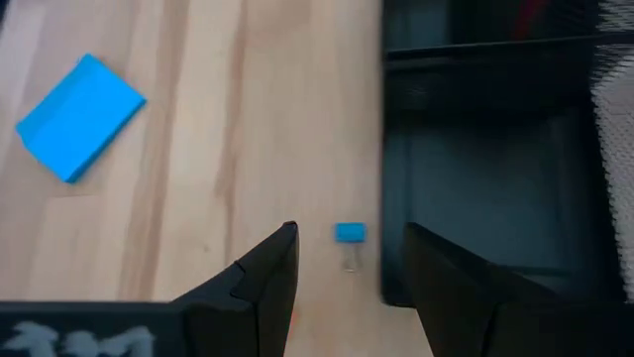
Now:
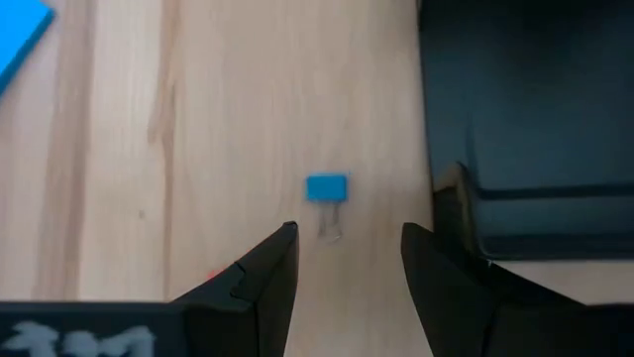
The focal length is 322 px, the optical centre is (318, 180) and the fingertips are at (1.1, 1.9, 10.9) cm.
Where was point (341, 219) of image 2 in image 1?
[359, 257]
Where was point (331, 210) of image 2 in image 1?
[352, 250]
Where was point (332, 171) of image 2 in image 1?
[351, 221]
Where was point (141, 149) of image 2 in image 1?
[208, 199]
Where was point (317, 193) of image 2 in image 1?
[343, 236]
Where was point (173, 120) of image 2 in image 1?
[234, 180]
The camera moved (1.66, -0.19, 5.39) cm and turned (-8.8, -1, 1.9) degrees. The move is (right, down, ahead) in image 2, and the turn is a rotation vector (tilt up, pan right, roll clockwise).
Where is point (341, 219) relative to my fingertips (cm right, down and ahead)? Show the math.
In image 1: (359, 257)
Lens distortion: small
Without the rotation = (359, 257) rotated by (8.8, 1, -1.9) degrees = (365, 205)
Parallax in x = 365 - 341 = 24 px
Pixels from centre = 365 - 318 = 47 px
Depth = (focal length · move right - pixels from centre · move ahead) / parallax = (322 · 1.66 - 47 · 5.39) / 24 = (534.52 - 253.33) / 24 = 281.19 / 24 = 11.7 cm
Right of the camera = (x - centre x) · depth / focal length = (341 - 318) · 11.7 / 322 = 0.8 cm
Down from the camera = (y - centre y) · depth / focal length = (219 - 180) · 11.7 / 322 = 1.4 cm
Offset = (right, down, depth) - fingertips = (0.8, 1.4, 11.7) - (1.1, 1.9, 10.9) = (-0.3, -0.5, 0.8) cm
Is that point where the fingertips would close? maybe
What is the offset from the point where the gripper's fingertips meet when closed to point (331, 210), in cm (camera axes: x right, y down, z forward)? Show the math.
In image 1: (352, 250)
Lens distortion: small
Without the rotation = (352, 250) rotated by (8.8, 1, -1.9) degrees = (358, 198)
Parallax in x = 358 - 331 = 27 px
Pixels from centre = 358 - 318 = 40 px
Depth = (focal length · move right - pixels from centre · move ahead) / parallax = (322 · 1.66 - 40 · 5.39) / 27 = (534.52 - 215.6) / 27 = 318.92 / 27 = 11.8 cm
Right of the camera = (x - centre x) · depth / focal length = (331 - 318) · 11.8 / 322 = 0.5 cm
Down from the camera = (y - centre y) · depth / focal length = (210 - 180) · 11.8 / 322 = 1.1 cm
Offset = (right, down, depth) - fingertips = (0.5, 1.1, 11.8) - (1.1, 1.9, 10.9) = (-0.6, -0.8, 0.9) cm
Is that point where the fingertips would close? maybe
